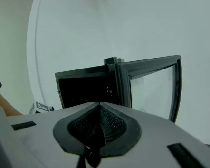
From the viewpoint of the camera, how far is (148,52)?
0.660 m

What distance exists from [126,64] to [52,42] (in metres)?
0.867

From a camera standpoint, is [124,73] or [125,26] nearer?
[124,73]

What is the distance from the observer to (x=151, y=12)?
45.0cm

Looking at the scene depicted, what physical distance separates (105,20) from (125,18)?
13.67 inches

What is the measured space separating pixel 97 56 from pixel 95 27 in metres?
0.482

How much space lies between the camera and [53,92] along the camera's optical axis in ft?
2.194

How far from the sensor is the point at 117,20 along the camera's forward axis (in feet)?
2.369

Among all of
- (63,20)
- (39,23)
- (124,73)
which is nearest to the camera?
(124,73)

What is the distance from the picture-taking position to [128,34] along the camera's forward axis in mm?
718

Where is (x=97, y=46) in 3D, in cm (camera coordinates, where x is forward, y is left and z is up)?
(91.7, 10.7, 52.8)

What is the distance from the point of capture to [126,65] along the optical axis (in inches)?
4.95

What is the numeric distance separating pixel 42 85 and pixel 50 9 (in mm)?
965

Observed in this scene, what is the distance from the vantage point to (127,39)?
752mm

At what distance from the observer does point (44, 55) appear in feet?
1.848

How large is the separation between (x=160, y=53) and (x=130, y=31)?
43.0 centimetres

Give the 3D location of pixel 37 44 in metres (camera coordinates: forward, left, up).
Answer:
(0.491, 0.712, 0.385)

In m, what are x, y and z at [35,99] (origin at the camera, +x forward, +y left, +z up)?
(0.555, 0.695, -0.194)

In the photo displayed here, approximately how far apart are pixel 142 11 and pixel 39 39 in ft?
3.907

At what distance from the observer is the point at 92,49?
874 millimetres

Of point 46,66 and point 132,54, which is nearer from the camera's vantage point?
point 46,66

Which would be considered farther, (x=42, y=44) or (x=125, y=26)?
(x=125, y=26)

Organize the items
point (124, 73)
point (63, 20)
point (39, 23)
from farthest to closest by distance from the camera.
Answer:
1. point (63, 20)
2. point (39, 23)
3. point (124, 73)
